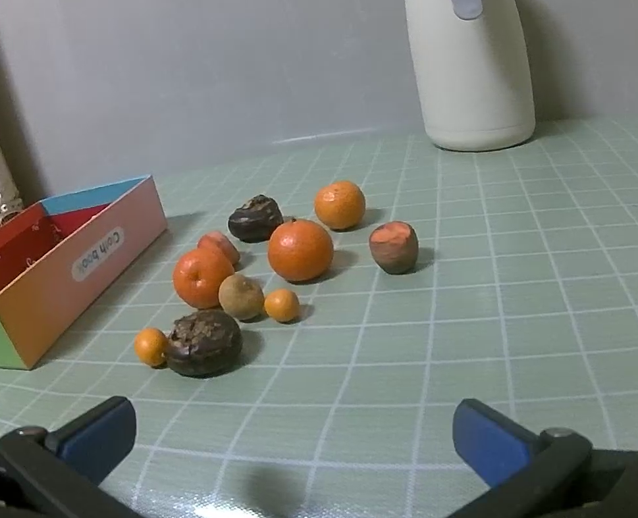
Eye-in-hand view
### What is the true 3D distance from the spot at pixel x=166, y=99 to the spot at pixel x=304, y=294?
A. 0.10 m
B. 0.17 m
C. 0.52 m
D. 0.30 m
C

### What is the true 3D distance from the spot at pixel x=435, y=95 to the spot at pixel x=606, y=244?
A. 0.42 m
B. 0.65 m
C. 0.27 m
D. 1.01 m
C

### What is the true 3D distance from the spot at pixel x=554, y=232 to the spot at pixel x=393, y=367?
A. 0.08 m
B. 0.16 m
C. 0.02 m
D. 0.04 m
B

### What's the depth to the spot at pixel x=304, y=294?
A. 0.30 m
B. 0.16 m
A

### Is the spot at pixel x=435, y=95 less than 0.88 m away from where the picture was taken?
A. No
B. Yes
B

